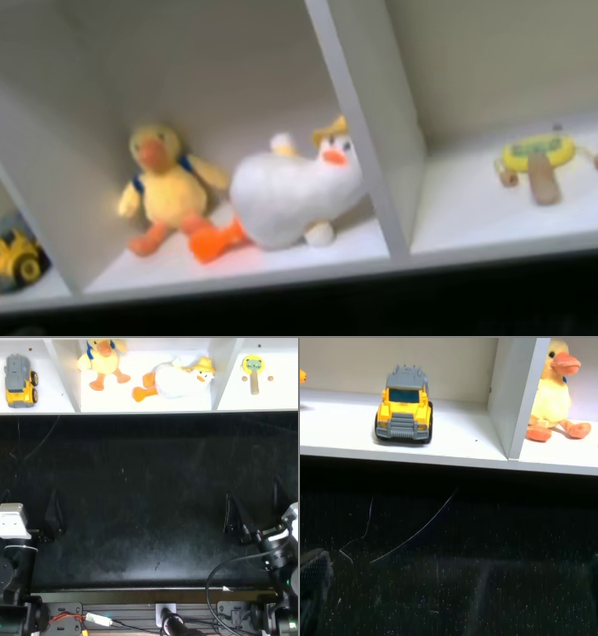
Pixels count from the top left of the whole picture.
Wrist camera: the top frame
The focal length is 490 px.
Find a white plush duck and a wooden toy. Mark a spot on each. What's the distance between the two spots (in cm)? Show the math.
White plush duck: pixel (289, 195), depth ≈ 36.0 cm
Wooden toy: pixel (546, 160), depth ≈ 34.7 cm
Difference across the image ≈ 18.4 cm
Depth difference = 36.0 - 34.7 = 1.3 cm
Total distance = sqrt(difference across the image^2 + depth difference^2) = sqrt(18.4^2 + 1.3^2) = 18.4 cm
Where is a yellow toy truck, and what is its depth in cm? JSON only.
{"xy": [11, 262], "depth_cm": 51.0}
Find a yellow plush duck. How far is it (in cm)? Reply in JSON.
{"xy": [163, 187], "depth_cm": 48.6}
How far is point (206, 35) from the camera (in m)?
0.47
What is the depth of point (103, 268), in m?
0.48
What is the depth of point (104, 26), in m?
0.49
